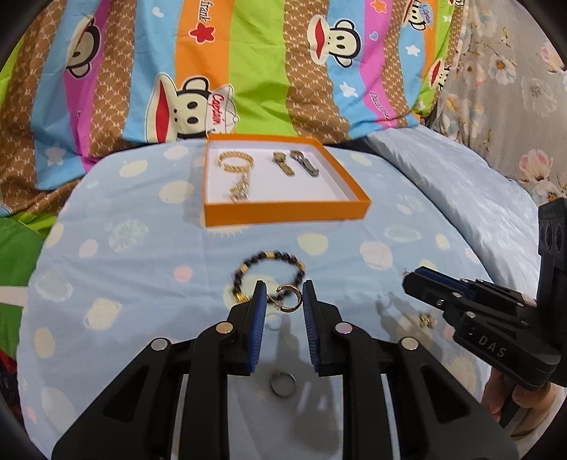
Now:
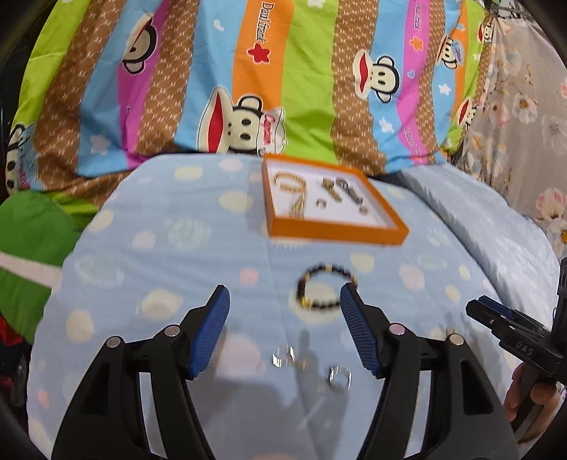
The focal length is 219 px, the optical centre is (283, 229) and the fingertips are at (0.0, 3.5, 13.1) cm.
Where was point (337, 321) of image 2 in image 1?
[279, 317]
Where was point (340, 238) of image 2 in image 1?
[288, 218]
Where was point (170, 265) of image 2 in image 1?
[110, 271]
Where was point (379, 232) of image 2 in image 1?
[334, 206]
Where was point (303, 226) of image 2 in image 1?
[243, 210]
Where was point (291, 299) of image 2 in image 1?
[227, 296]
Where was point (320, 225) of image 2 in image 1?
[263, 206]
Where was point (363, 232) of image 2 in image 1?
[315, 208]
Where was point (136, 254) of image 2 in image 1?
[81, 264]
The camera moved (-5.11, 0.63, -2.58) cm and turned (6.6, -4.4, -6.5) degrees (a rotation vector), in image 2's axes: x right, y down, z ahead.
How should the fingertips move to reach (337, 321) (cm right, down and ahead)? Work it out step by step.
In image 1: (279, 317)
Lens distortion: too large to triangulate
Depth ≈ 19.2 cm
Right of the camera ≈ 5.2 cm
Down from the camera ≈ 8.8 cm
From the fingertips = (right, down, depth) - fingertips = (5.2, 8.8, 19.2) - (0.0, 3.5, 13.1) = (5.2, 5.3, 6.1) cm
Is that point where the fingertips would close? no
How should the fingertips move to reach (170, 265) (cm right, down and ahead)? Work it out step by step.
In image 1: (110, 271)
Lens distortion: too large to triangulate
Depth ≈ 20.0 cm
Right of the camera ≈ -11.5 cm
Down from the camera ≈ 3.7 cm
From the fingertips = (right, down, depth) - fingertips = (-11.5, 3.7, 20.0) - (0.0, 3.5, 13.1) = (-11.5, 0.2, 6.9) cm
Is that point where the fingertips would close? no
